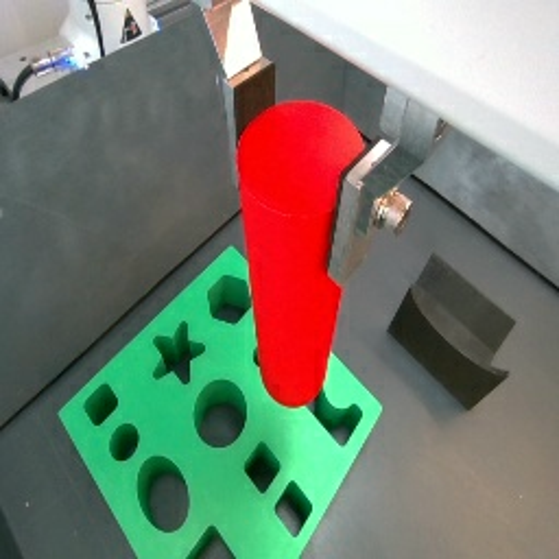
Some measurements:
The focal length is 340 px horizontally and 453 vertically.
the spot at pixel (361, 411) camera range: 35.3cm
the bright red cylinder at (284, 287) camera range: 16.1cm
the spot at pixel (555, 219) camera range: 46.7cm
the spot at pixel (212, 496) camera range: 30.6cm
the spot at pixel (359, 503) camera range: 35.9cm
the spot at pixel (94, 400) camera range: 34.5cm
